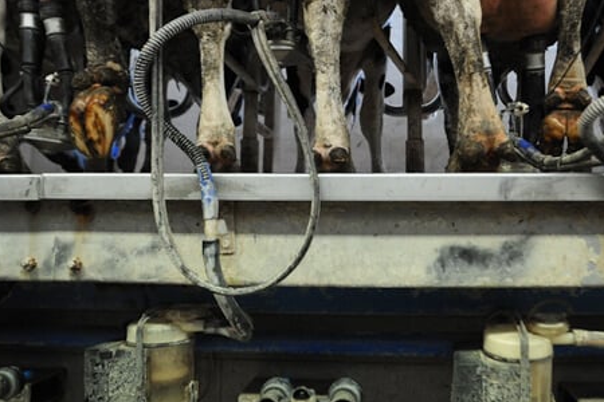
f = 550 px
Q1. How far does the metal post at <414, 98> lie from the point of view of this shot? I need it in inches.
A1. 60.8 in.

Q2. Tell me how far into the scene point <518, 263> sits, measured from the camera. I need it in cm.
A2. 73.4 cm.

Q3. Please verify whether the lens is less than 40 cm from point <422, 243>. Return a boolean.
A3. False

